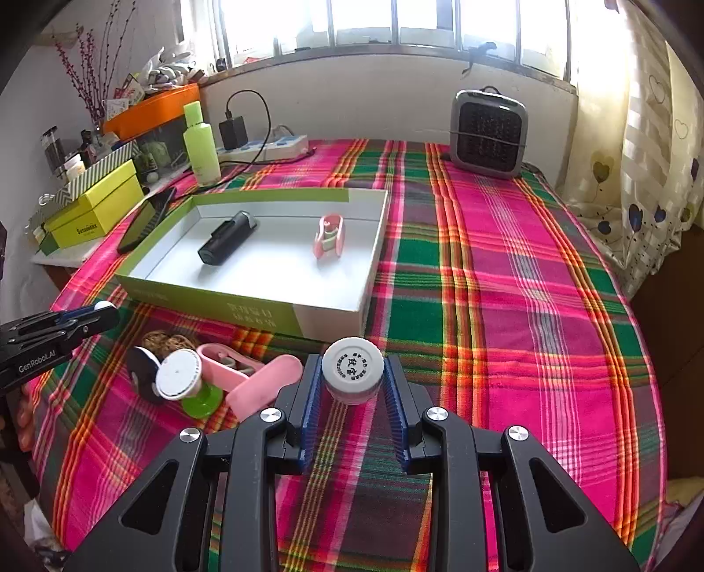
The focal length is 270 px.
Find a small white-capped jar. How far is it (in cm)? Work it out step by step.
Position in the image: (352, 368)
Edges: (352, 337), (352, 404)
Size in pixels = 404 − 337 = 67 px
Real size ≈ 3.0 cm
Depth = focal length × real size ÷ size in pixels = 270 × 3.0 ÷ 67 = 12.1 cm
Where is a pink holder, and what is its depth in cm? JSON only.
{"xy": [260, 383], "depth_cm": 13.3}
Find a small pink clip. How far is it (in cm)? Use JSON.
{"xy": [329, 234], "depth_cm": 23.3}
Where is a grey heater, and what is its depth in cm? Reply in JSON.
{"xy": [489, 132], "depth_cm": 30.2}
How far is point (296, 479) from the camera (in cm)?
11.7
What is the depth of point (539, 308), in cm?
17.5
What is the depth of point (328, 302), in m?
0.197
